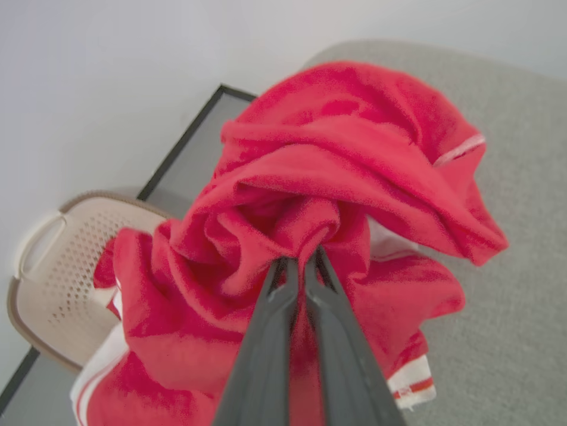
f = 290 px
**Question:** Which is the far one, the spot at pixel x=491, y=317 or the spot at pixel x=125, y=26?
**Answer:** The spot at pixel x=125, y=26.

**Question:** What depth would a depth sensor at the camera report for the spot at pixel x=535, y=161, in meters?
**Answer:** Around 0.220 metres.

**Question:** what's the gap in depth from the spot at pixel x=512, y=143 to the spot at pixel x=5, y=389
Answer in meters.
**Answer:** Around 0.298 metres.

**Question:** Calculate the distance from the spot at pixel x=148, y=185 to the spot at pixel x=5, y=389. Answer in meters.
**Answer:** Around 0.447 metres.

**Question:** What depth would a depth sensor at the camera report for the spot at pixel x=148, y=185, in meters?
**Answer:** Around 0.616 metres.

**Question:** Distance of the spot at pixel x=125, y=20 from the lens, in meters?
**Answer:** Around 0.420 metres.

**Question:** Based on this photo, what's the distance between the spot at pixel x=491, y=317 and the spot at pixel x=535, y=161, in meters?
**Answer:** Around 0.138 metres.

